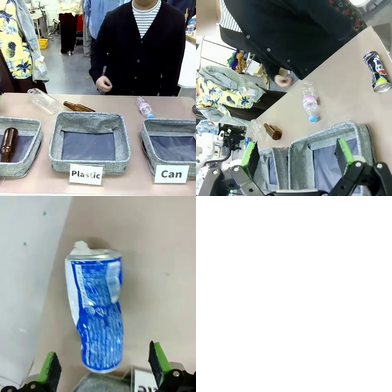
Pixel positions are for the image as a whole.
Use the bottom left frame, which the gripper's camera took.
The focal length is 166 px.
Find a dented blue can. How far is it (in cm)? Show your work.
Pixel: (96, 316)
Edges: (69, 307), (119, 306)
Apparent span = sqrt((119 - 69)**2 + (307 - 306)**2) = 50 px
Actual span ~ 4.9 cm
Depth = focal length * actual span / apparent span = 166 * 4.9 / 50 = 16.3 cm
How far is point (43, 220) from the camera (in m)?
0.913
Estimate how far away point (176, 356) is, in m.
0.241
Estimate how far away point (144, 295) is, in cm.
19.9
